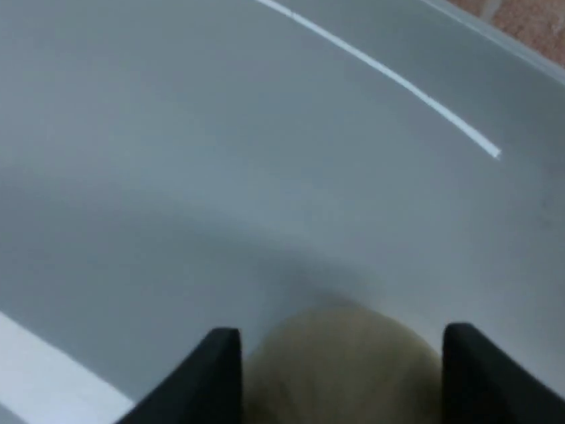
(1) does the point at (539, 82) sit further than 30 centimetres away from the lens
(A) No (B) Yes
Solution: A
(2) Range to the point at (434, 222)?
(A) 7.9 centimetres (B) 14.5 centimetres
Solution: B
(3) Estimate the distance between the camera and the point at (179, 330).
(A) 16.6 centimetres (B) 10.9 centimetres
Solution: A
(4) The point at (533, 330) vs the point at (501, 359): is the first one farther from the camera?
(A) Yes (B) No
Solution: A
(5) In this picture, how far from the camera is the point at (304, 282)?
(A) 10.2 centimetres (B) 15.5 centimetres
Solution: B
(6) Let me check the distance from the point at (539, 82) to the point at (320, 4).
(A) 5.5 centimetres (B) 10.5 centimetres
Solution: A
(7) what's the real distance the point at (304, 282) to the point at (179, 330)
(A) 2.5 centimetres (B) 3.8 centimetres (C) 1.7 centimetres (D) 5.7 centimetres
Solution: B
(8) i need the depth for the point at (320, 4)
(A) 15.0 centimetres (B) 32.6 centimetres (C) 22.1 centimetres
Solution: A
